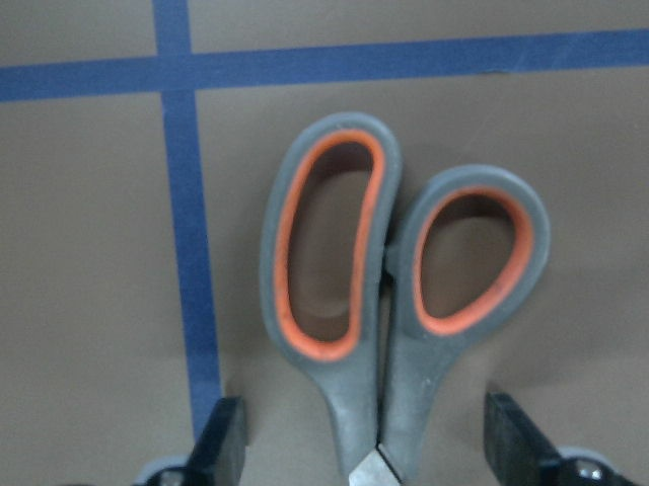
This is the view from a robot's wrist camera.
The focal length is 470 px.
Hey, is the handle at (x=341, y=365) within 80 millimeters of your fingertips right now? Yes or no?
Yes.
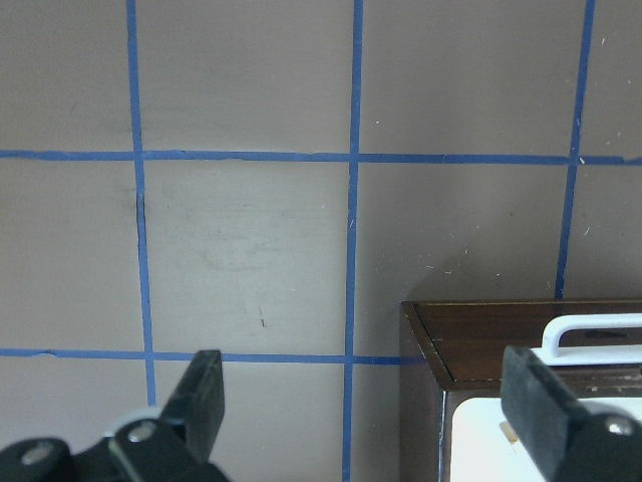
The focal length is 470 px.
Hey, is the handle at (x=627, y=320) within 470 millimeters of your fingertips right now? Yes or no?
Yes.
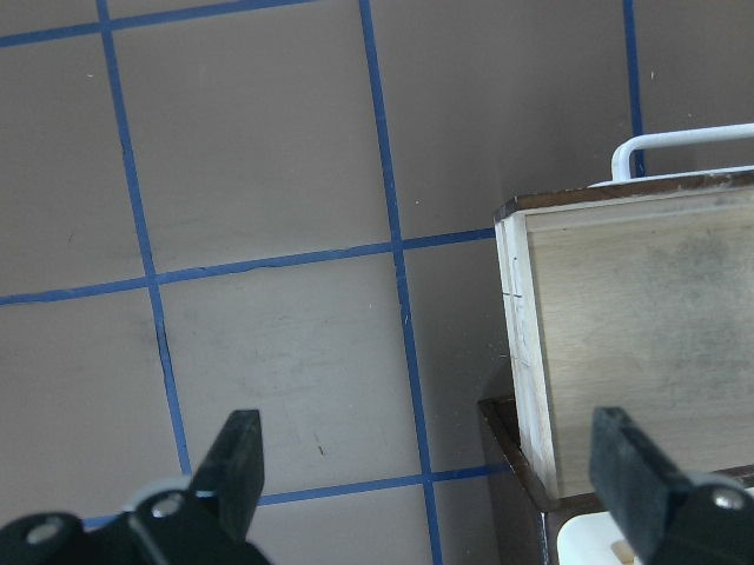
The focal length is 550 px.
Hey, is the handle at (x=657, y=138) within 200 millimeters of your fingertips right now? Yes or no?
No.
